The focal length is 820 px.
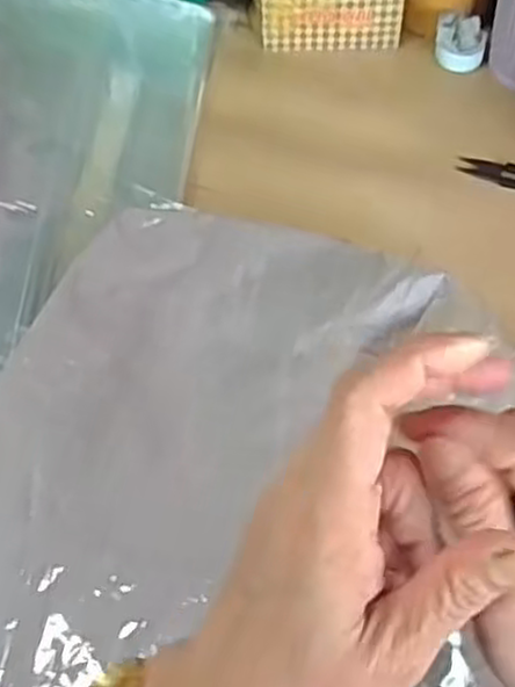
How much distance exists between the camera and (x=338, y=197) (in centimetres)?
63.2

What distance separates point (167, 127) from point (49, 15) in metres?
0.143

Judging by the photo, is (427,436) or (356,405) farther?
(427,436)

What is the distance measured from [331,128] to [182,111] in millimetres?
119

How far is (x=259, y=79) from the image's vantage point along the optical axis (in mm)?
698

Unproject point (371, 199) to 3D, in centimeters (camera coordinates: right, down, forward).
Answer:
(9.0, -11.1, 63.0)

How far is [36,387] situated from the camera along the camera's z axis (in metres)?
0.486

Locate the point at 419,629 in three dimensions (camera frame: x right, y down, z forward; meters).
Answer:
(0.046, 0.081, 0.227)

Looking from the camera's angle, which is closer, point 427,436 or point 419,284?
point 427,436

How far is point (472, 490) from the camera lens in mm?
256

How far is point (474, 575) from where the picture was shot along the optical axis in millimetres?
221

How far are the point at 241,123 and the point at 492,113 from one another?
0.205 meters

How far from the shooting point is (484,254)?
0.585m

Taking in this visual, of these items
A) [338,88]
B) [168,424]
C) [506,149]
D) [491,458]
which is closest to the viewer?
[491,458]

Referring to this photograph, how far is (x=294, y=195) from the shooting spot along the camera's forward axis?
63.2cm

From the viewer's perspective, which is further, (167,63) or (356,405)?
(167,63)

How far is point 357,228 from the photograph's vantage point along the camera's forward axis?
61.7 centimetres

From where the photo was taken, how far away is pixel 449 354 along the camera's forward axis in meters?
0.240

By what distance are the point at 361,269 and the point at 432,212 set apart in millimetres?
133

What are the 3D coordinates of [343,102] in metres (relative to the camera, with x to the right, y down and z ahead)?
(0.074, -0.202, 0.691)

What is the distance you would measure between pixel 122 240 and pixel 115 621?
0.250 metres

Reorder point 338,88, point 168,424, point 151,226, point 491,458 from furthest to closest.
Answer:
point 338,88 > point 151,226 > point 168,424 > point 491,458

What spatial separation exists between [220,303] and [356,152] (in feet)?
0.690
